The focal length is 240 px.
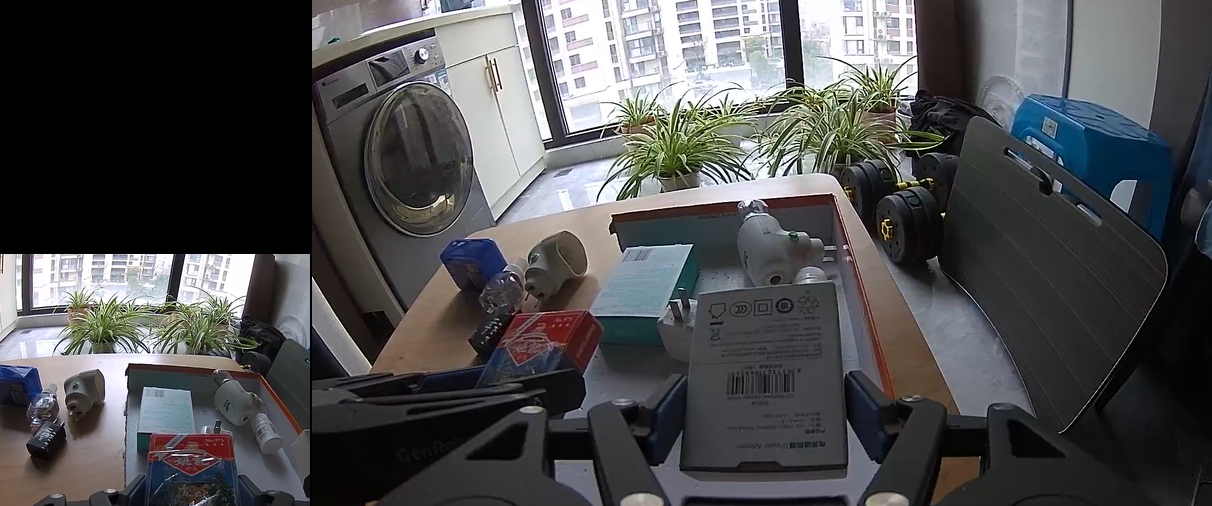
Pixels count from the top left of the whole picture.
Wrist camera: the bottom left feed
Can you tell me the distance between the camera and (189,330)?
1.172m

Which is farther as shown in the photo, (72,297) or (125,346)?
(72,297)

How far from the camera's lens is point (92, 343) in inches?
47.92

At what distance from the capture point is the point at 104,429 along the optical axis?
31.0 centimetres

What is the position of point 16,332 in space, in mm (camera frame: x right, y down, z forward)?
(-1093, -416, 1667)

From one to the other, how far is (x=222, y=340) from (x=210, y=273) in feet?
2.850

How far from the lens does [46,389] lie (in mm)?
338

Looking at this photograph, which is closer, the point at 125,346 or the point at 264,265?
the point at 125,346

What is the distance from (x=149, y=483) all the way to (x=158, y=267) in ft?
6.157

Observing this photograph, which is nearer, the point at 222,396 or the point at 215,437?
the point at 215,437

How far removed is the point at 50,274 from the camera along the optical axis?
1674mm

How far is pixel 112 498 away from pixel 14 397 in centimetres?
30.7

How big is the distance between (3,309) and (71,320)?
55.2 centimetres

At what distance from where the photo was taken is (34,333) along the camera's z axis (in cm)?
165.8

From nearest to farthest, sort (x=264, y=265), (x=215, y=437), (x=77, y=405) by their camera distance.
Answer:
(x=215, y=437)
(x=77, y=405)
(x=264, y=265)

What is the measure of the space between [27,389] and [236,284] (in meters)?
1.912

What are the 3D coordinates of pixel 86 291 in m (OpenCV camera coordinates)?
(-0.511, -0.659, 1.656)

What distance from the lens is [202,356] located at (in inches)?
21.47

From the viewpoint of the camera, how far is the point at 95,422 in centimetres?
32.2

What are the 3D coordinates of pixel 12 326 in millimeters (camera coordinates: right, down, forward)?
(-1123, -469, 1644)

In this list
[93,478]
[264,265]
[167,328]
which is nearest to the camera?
[93,478]

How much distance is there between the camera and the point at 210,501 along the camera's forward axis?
4.63 inches

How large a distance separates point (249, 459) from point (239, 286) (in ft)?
6.208
